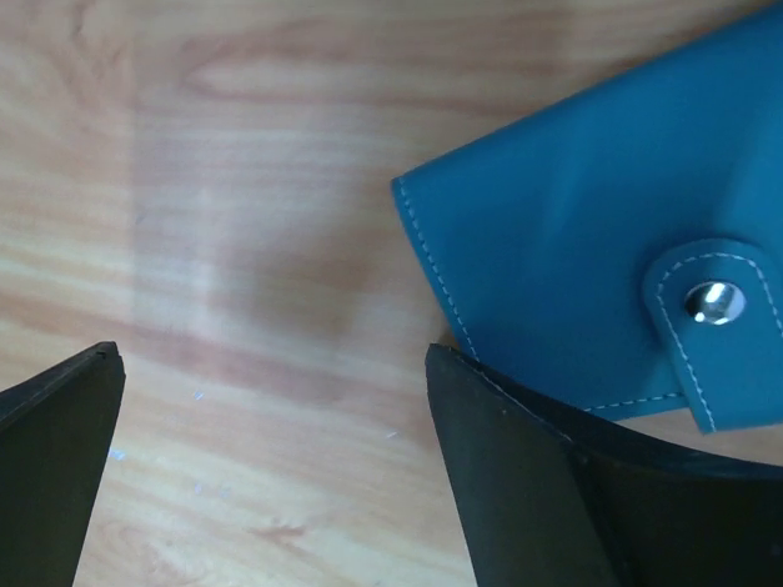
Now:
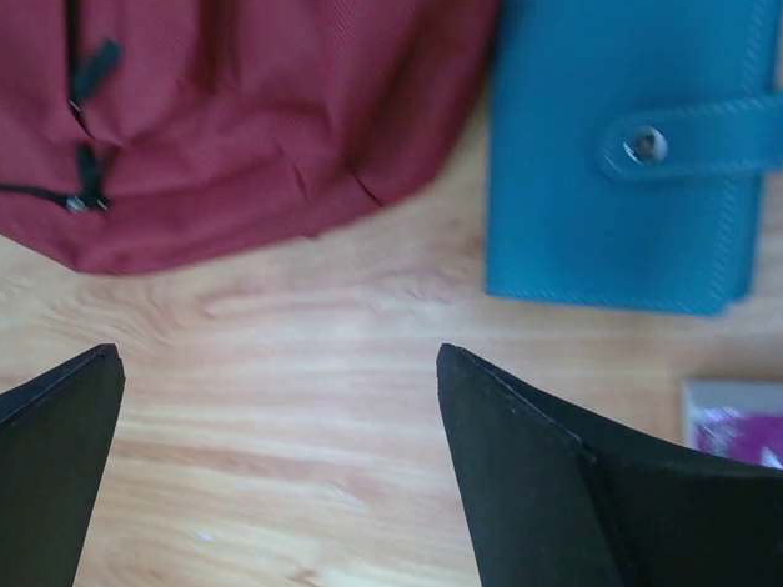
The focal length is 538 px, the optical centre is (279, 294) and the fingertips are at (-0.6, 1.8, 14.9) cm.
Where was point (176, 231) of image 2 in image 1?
out of view
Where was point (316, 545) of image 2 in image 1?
[311, 495]
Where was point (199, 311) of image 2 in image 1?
[183, 78]
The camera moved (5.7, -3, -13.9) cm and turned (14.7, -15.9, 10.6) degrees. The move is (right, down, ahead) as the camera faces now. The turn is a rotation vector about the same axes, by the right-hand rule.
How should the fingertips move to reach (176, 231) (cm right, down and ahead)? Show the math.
In image 1: out of view, so can't triangulate
Depth ≈ 25.2 cm
Right of the camera = (x − centre x) × depth / focal length = (176 − 279) × 25.2 / 538 = -4.8 cm
Down from the camera = (y − centre y) × depth / focal length = (231 − 294) × 25.2 / 538 = -3.0 cm
From the fingertips = (right, down, depth) − fingertips = (-4.8, -3.0, 25.2) − (-0.6, 1.8, 14.9) = (-4.2, -4.8, 10.3) cm
Between the fingers? no
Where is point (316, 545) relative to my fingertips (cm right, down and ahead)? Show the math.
In image 1: (311, 495)
Lens distortion: small
Without the rotation = (311, 495) rotated by (-14.7, 15.9, -10.6) degrees = (546, 669)
Disparity in x = 546 − 316 = 230 px
Pixels from centre = 546 − 279 = 267 px
Depth = (focal length × move right − pixels from centre × move ahead) / disparity = (538 × 5.7 − 267 × (-13.9)) / 230 = (3066.6 − (-3711.3)) / 230 = 6777.9 / 230 = 29.5 cm
Right of the camera ≈ 2.1 cm
Down from the camera ≈ 13.9 cm
From the fingertips = (right, down, depth) − fingertips = (2.1, 13.9, 29.5) − (-0.6, 1.8, 14.9) = (2.7, 12.1, 14.6) cm
Between the fingers? no
